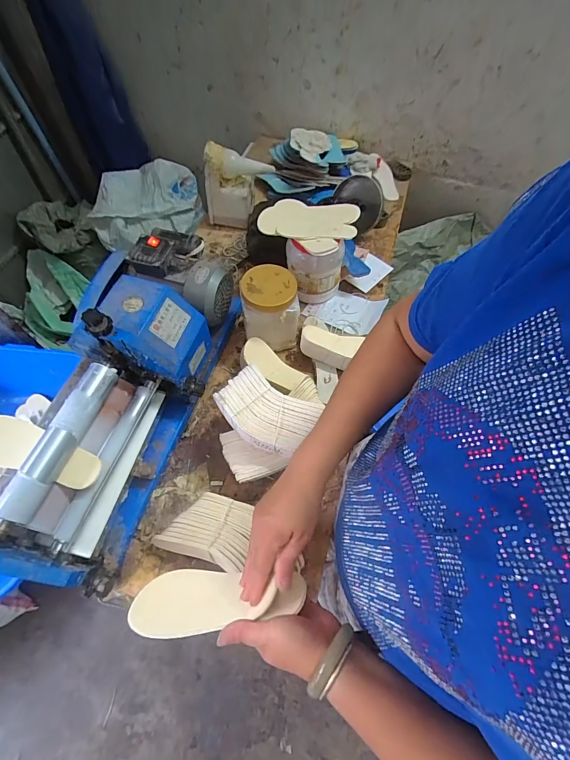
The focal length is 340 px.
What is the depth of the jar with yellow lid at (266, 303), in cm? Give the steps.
Edge pixels: (266, 264), (277, 352)
Actual size ≈ 19.9 cm
Size in pixels = √((277 − 266)² + (352 − 264)²) = 89 px
Distance = focal length × actual size / size in pixels = 340 × 19.9 / 89 = 76.0 cm
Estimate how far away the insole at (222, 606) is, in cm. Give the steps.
Edge pixels: (128, 611), (306, 586)
Actual size ≈ 21.6 cm
Size in pixels = √((306 − 128)² + (611 − 586)²) = 180 px
Distance = focal length × actual size / size in pixels = 340 × 21.6 / 180 = 40.8 cm
